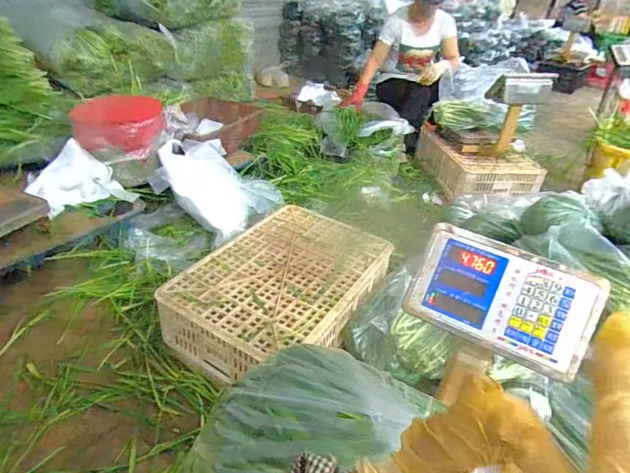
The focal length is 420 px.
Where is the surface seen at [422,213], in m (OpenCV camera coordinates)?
(0.502, -0.105, 1.935)

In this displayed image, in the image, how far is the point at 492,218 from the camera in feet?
4.680

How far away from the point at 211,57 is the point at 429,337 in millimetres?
2106

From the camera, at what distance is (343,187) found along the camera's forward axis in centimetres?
195.5

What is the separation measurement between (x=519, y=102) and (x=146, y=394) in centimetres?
184.3

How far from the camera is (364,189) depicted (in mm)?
1945

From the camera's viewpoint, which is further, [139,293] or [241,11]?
[241,11]

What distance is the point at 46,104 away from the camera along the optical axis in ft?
6.436

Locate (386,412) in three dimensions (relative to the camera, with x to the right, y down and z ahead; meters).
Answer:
(0.081, 0.199, 0.472)

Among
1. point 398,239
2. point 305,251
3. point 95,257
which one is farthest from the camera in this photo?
point 398,239

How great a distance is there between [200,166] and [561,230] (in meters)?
1.286

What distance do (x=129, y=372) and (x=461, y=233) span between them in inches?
38.02

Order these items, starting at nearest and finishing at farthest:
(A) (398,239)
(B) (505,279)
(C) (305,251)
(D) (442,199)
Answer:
(B) (505,279), (C) (305,251), (A) (398,239), (D) (442,199)

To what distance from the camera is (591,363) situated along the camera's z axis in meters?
0.933

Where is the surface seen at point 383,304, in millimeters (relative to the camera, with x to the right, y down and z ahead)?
(199, 197, 1207)

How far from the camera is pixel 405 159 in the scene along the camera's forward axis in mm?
2400

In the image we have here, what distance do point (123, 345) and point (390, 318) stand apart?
30.91 inches

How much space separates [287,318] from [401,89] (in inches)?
81.45

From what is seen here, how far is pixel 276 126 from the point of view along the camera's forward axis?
2353mm

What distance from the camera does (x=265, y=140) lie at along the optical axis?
2.097 metres

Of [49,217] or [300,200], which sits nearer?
[49,217]

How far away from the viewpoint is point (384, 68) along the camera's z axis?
104.73 inches

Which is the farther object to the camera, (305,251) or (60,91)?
(60,91)
